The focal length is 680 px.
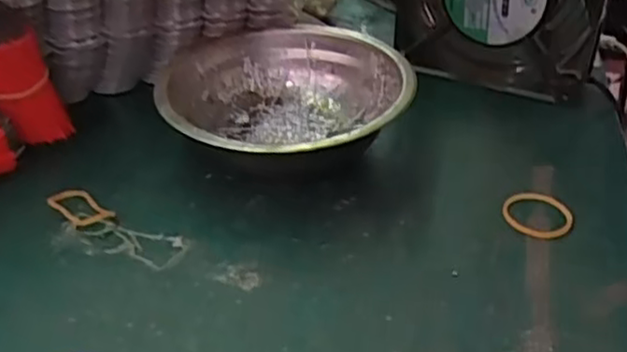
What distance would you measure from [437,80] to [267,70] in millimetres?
114

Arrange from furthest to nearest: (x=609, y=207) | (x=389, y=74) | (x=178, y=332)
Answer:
1. (x=389, y=74)
2. (x=609, y=207)
3. (x=178, y=332)

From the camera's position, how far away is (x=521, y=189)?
339 mm

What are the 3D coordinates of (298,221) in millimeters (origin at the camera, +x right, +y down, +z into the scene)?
(-7, 21, 313)

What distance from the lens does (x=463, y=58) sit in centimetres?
45.4

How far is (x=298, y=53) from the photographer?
399mm

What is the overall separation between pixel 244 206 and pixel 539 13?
0.206 metres

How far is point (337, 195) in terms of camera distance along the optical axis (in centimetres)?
33.0

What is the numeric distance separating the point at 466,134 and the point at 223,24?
16.6cm

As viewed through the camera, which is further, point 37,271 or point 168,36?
point 168,36

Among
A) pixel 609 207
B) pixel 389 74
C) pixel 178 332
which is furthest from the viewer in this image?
pixel 389 74

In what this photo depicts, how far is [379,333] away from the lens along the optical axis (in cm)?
25.8

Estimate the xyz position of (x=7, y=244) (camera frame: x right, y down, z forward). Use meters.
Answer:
(-0.132, 0.030, 0.295)

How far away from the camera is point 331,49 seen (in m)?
0.394

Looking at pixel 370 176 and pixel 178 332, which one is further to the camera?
pixel 370 176

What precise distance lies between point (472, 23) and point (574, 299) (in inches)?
7.80

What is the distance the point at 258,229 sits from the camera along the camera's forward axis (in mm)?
307

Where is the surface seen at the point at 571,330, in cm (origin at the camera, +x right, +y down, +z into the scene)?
(9.9, 5.9, 26.2)

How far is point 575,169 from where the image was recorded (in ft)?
1.165

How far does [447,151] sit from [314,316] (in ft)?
0.488

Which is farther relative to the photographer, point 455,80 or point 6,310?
point 455,80

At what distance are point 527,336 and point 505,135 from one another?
6.31 inches

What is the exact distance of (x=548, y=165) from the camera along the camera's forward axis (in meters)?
0.358
